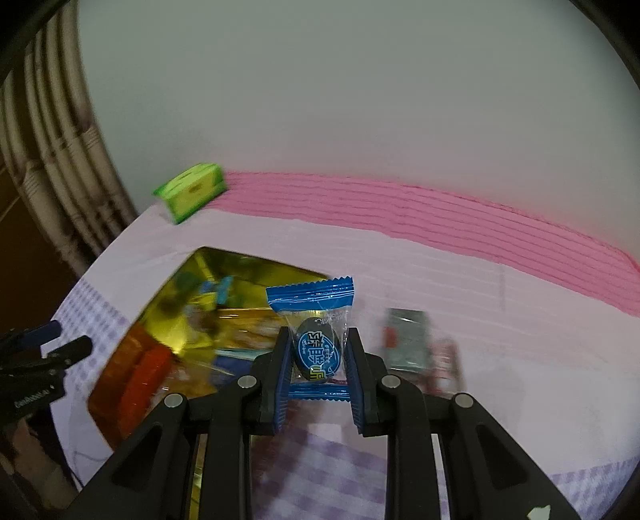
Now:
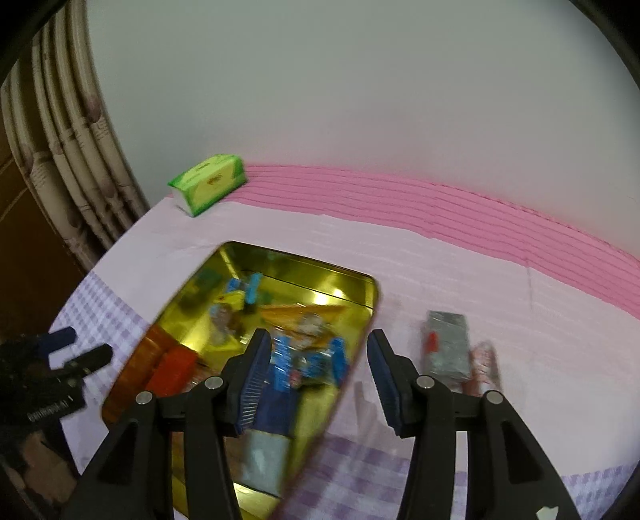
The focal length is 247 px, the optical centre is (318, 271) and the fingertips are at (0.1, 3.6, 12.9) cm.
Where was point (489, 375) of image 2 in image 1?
[449, 370]
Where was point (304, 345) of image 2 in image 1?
[264, 346]
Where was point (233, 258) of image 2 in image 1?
[208, 263]
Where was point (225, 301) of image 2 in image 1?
[198, 302]
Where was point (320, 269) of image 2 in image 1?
[288, 271]
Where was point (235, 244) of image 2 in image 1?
[210, 249]
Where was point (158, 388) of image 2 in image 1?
[138, 383]
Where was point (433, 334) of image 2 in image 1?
[393, 331]
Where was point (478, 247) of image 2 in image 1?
[447, 245]
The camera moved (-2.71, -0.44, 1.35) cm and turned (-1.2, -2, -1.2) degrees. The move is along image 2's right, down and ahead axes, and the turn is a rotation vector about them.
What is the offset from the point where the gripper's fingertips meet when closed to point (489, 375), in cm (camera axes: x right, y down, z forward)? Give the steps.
In image 1: (449, 370)
Lens distortion: too large to triangulate
Depth by eye ≈ 14.1 cm
Right of the camera ≈ 12.9 cm
Down from the camera ≈ 7.8 cm
From the fingertips = (right, down, depth) − fingertips = (12.9, 7.8, 14.1) − (0.1, 3.6, 12.9) = (12.8, 4.2, 1.2) cm
If I closed now, would that point be between the fingertips? no
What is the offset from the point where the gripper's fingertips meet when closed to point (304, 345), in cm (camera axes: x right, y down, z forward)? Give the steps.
In image 1: (264, 346)
Lens distortion: small
Corrected for the turn = (264, 346) rotated by (1.2, 2, 1.2) degrees = (272, 339)
Parallax in x = 272 − 304 = -32 px
Pixels from centre = 272 − 318 = -46 px
Depth = (focal length × move right − pixels from centre × move ahead) / parallax = (247 × (-2.71) − (-46) × 1.35) / (-32) = (-669.37 − (-62.1)) / (-32) = -607.27 / (-32) = 19.0 cm
Right of the camera ≈ -1.1 cm
Down from the camera ≈ 5.9 cm
From the fingertips = (right, down, depth) − fingertips = (-1.1, 5.9, 19.0) − (0.1, 3.6, 12.9) = (-1.2, 2.3, 6.1) cm
If I closed now, would that point be between the fingertips? no
